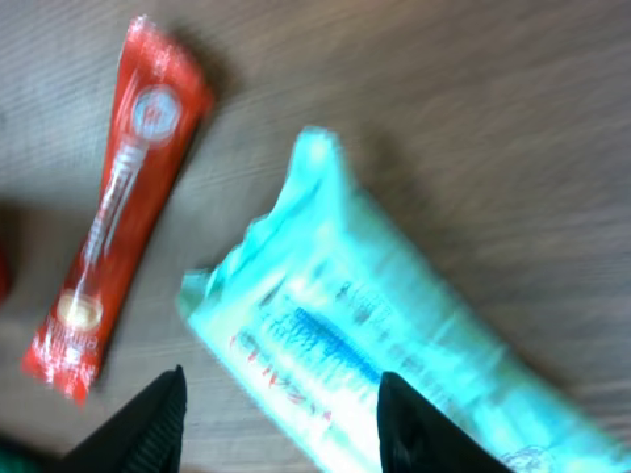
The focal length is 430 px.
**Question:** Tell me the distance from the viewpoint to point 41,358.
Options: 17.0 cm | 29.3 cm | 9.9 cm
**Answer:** 17.0 cm

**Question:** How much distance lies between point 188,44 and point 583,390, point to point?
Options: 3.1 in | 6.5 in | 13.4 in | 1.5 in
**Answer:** 6.5 in

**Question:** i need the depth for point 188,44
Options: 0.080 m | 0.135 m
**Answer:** 0.135 m

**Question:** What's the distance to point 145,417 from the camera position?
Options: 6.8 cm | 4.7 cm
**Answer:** 6.8 cm

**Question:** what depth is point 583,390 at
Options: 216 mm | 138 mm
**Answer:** 138 mm

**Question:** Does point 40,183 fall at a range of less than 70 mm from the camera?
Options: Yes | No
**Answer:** No

